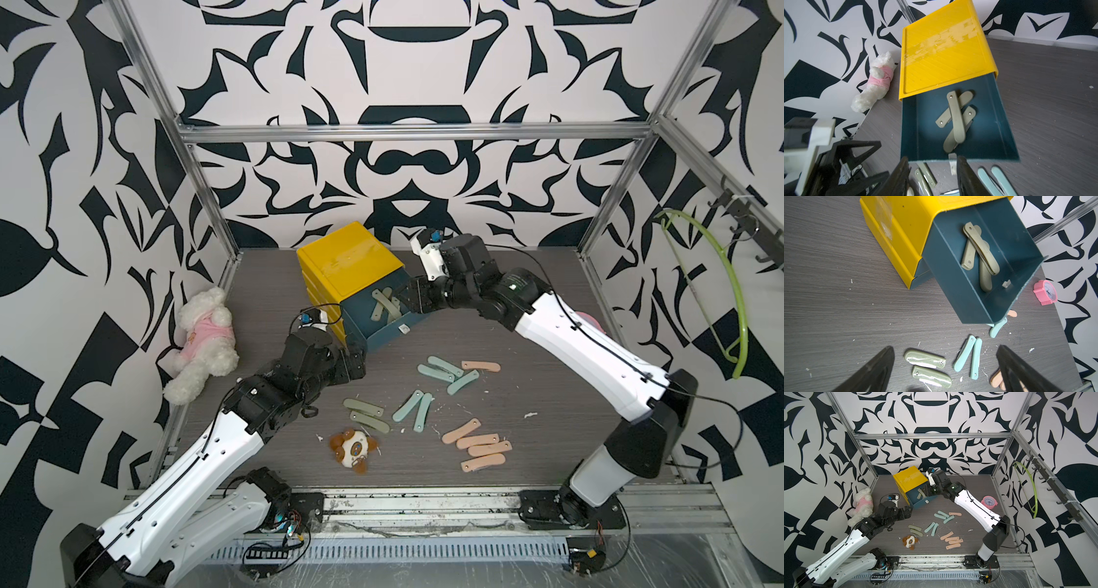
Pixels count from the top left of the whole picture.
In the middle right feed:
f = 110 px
**Give me the fingertip distance to the open drawer at pixel (x=947, y=284). Tell me briefly.**
Close to 7.4 cm.

